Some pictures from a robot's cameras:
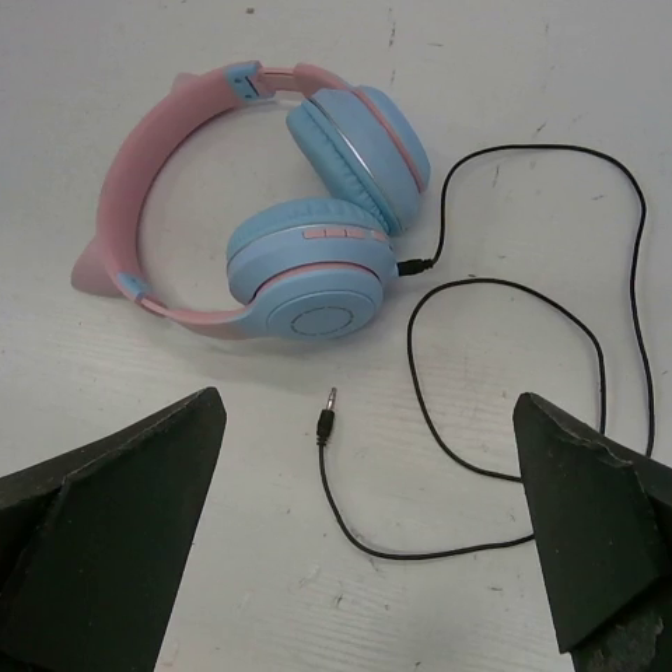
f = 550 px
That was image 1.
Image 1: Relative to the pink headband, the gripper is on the right.
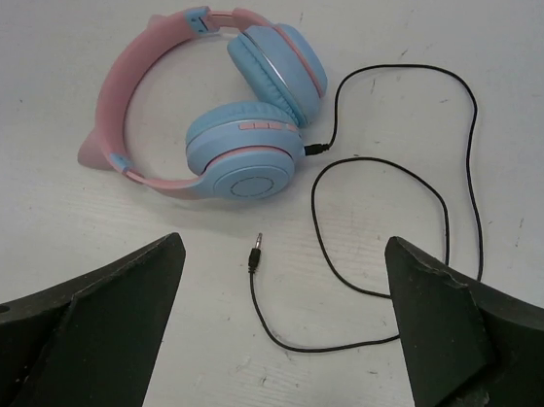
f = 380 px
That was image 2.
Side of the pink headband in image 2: left.
